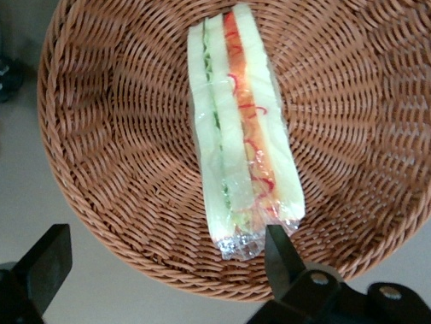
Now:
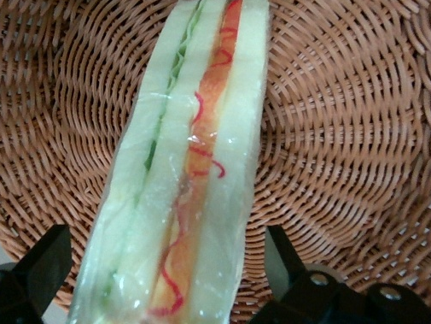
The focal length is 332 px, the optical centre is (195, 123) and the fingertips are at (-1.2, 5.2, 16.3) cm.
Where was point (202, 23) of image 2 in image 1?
[212, 35]
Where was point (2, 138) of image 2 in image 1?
[89, 168]
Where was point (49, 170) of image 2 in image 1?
[125, 185]
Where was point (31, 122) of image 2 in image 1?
[103, 151]
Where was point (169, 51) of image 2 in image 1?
[198, 59]
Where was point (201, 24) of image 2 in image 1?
[212, 36]
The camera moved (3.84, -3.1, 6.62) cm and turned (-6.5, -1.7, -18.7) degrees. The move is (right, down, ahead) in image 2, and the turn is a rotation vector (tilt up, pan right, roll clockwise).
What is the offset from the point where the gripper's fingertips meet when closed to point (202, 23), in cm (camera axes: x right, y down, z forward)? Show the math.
Same point in image 1: (212, 35)
Lens distortion: small
Corrected for the turn = (212, 35) rotated by (6.5, 1.7, 18.7) degrees = (257, 6)
Shift in x = 257 - 202 = 55 px
Pixels from centre = 257 - 195 = 62 px
Depth = (focal length * move right - pixels from centre * move ahead) / shift = (332 * 3.84 - 62 * 6.62) / 55 = (1274.88 - 410.44) / 55 = 864.44 / 55 = 15.7 cm
Right of the camera = (x - centre x) * depth / focal length = (202 - 195) * 15.7 / 332 = 0.3 cm
Down from the camera = (y - centre y) * depth / focal length = (23 - 123) * 15.7 / 332 = -4.7 cm
From the fingertips = (right, down, depth) - fingertips = (0.3, -4.7, 15.7) - (-1.2, 5.2, 16.3) = (1.5, -9.9, -0.6) cm
Would closing now pinch that exact spot? no
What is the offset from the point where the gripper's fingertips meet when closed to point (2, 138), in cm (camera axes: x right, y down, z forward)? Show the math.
Same point in image 1: (89, 168)
Lens distortion: small
Corrected for the turn = (89, 168) rotated by (6.5, 1.7, 18.7) degrees = (97, 96)
Shift in x = 97 - 2 = 95 px
Pixels from centre = 97 - 195 = -98 px
Depth = (focal length * move right - pixels from centre * move ahead) / shift = (332 * 3.84 - (-98) * 6.62) / 95 = (1274.88 - (-648.76)) / 95 = 1923.64 / 95 = 20.2 cm
Right of the camera = (x - centre x) * depth / focal length = (2 - 195) * 20.2 / 332 = -11.7 cm
Down from the camera = (y - centre y) * depth / focal length = (138 - 123) * 20.2 / 332 = 0.9 cm
From the fingertips = (right, down, depth) - fingertips = (-11.7, 0.9, 20.2) - (-1.2, 5.2, 16.3) = (-10.5, -4.3, 3.9) cm
Would closing now pinch that exact spot? no
